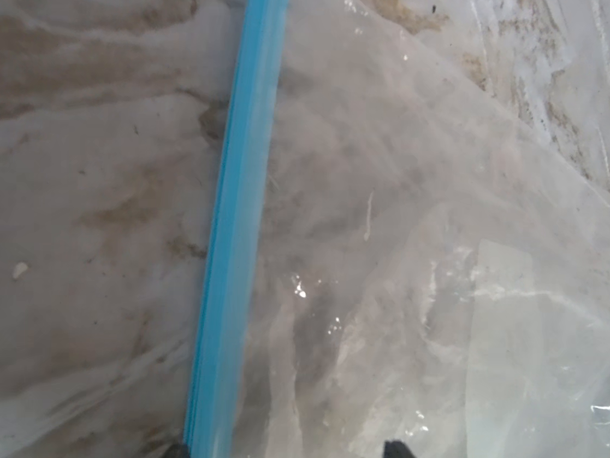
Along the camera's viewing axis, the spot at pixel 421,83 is 16.1 centimeters out.
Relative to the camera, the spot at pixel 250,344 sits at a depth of 11.4 centimeters.
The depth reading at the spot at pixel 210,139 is 10.8 centimeters.
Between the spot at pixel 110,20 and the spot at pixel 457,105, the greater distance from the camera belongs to the spot at pixel 457,105.
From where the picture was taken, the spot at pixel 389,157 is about 14.9 centimeters away.
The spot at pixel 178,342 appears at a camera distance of 10.1 centimeters.
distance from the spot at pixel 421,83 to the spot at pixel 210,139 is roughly 9.8 centimeters
